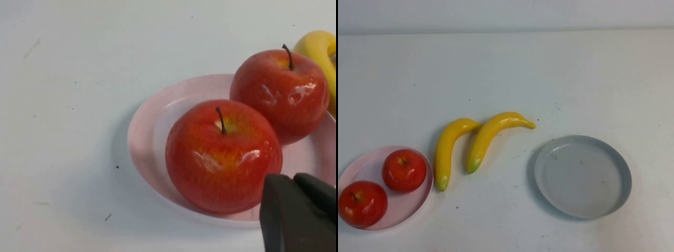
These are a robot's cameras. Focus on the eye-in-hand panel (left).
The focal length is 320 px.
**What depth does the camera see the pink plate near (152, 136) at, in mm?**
299 millimetres

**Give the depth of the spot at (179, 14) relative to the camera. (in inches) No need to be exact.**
20 inches

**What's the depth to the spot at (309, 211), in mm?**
82 millimetres

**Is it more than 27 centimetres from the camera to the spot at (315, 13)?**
yes

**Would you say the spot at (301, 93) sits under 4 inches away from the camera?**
no

